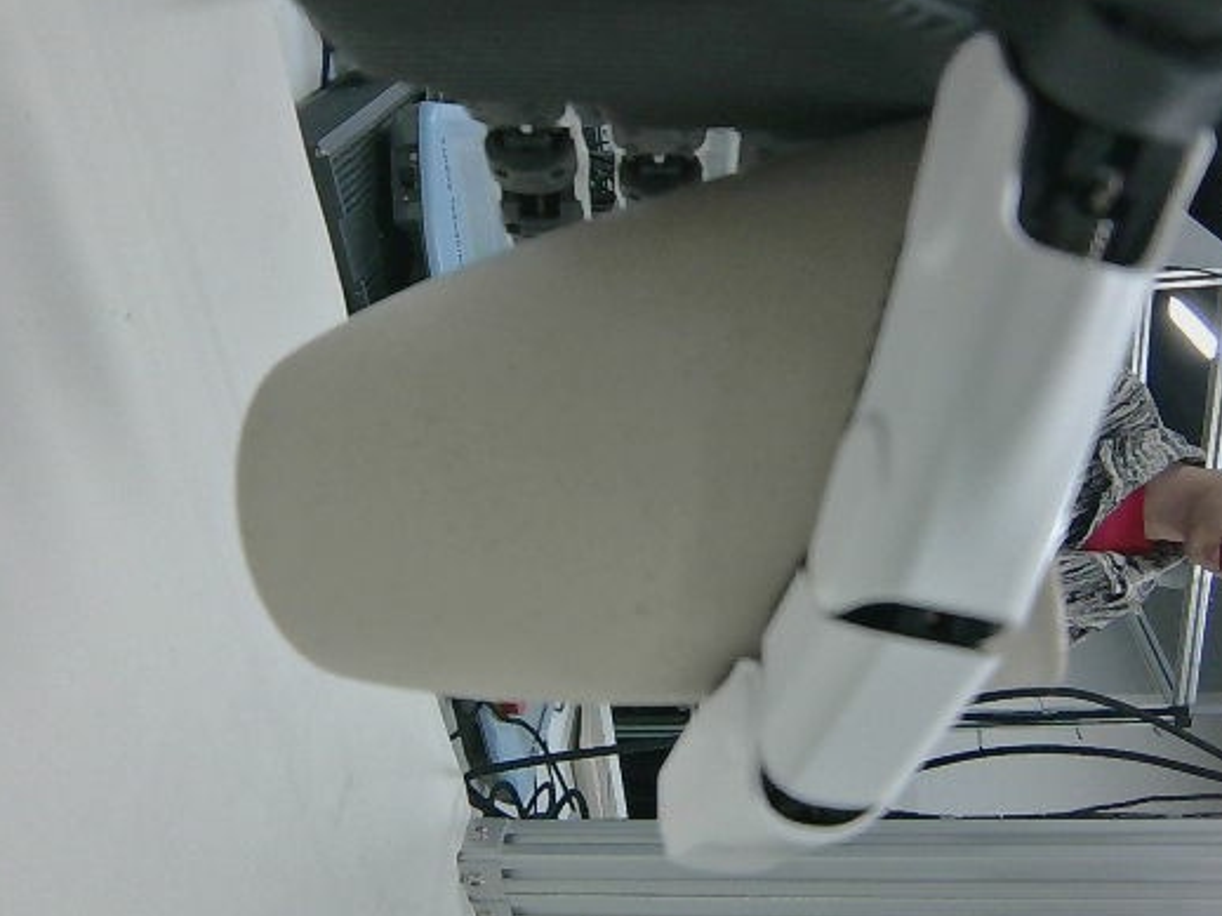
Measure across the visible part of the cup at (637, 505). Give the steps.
Real size ≈ 5.3 cm
Endpoints: (551, 236), (699, 695)
Size in the image = √((699 - 551)² + (695 - 236)²) = 482 px
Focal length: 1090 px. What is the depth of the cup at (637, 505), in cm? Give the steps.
Depth = focal length · real size / size in the image = 1090 · 5.3 / 482 = 12.0 cm
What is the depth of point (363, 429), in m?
0.122
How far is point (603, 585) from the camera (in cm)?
11.2
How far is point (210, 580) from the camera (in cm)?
40.5
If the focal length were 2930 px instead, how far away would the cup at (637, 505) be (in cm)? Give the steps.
Depth = focal length · real size / size in the image = 2930 · 5.3 / 482 = 32.2 cm
